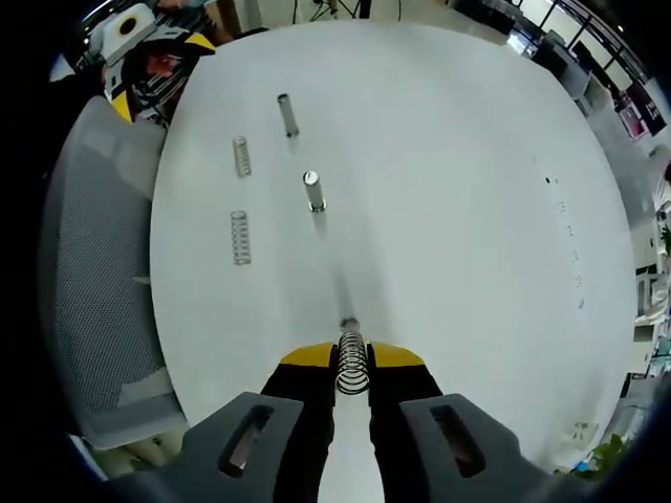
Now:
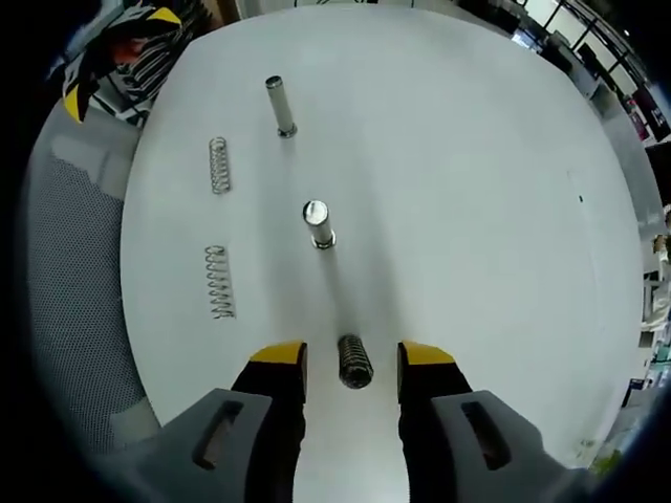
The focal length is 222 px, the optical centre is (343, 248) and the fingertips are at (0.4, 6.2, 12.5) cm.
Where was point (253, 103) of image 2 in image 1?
[265, 109]
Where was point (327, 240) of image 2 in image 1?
[320, 205]
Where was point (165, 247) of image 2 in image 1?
[194, 216]
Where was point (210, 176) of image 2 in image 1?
[234, 163]
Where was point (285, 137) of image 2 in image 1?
[291, 137]
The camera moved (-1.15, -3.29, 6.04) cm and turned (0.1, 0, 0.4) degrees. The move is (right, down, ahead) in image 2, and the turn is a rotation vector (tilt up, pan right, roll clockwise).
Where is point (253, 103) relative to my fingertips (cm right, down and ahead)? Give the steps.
Same point in image 1: (265, 109)
Lens distortion: too large to triangulate
Estimated depth ≈ 17.6 cm
Right of the camera ≈ -9.2 cm
Down from the camera ≈ -14.7 cm
From the fingertips = (right, down, depth) - fingertips = (-9.2, -14.7, 17.6) - (0.4, 6.2, 12.5) = (-9.6, -20.9, 5.1) cm
Between the fingers? no
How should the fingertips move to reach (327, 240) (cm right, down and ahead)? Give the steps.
Same point in image 1: (320, 205)
Lens distortion: small
Without the rotation = (320, 205) rotated by (-0.1, 0, -0.4) degrees = (320, 206)
Parallax in y = 206 - 240 = -34 px
Pixels from centre = 206 - 248 = -42 px
Depth = (focal length · move down - pixels from centre · move ahead) / parallax = (222 · (-3.29) - (-42) · 6.04) / (-34) = (-730.38 - (-253.68)) / (-34) = -476.7 / (-34) = 14.0 cm
Right of the camera = (x - centre x) · depth / focal length = (327 - 343) · 14.0 / 222 = -1.0 cm
Down from the camera = (y - centre y) · depth / focal length = (240 - 248) · 14.0 / 222 = -0.5 cm
From the fingertips = (right, down, depth) - fingertips = (-1.0, -0.5, 14.0) - (0.4, 6.2, 12.5) = (-1.4, -6.7, 1.5) cm
Between the fingers? no
